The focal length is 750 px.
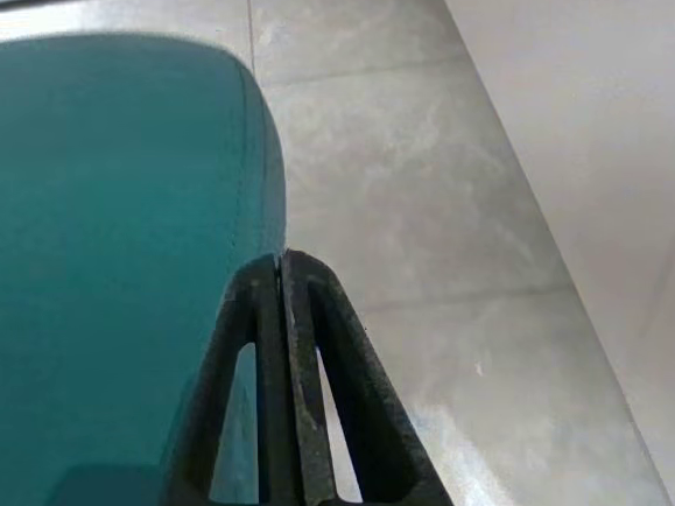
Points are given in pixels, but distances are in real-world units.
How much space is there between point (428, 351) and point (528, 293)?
0.527 feet

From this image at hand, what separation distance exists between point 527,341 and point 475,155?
1.213 feet

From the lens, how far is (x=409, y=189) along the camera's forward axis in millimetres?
1169

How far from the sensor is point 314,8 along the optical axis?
1504 millimetres

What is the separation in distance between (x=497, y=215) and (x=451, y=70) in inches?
13.81

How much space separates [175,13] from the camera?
1.562m

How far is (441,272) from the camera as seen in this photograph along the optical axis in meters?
1.042

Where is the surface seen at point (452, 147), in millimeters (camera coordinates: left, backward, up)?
(-173, -1230, 163)

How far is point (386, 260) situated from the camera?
1.068 m

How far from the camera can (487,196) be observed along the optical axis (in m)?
1.143

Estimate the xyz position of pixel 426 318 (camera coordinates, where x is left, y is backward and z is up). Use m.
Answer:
(-0.109, -0.987, -0.086)

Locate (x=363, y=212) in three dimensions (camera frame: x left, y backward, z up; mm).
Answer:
(-32, -1139, 58)

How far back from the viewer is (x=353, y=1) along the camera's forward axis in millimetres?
1507

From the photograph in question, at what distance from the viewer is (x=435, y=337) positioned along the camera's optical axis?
96.3cm

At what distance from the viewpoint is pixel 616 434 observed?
862 mm

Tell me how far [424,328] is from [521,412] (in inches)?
6.31

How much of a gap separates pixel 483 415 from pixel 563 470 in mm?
101
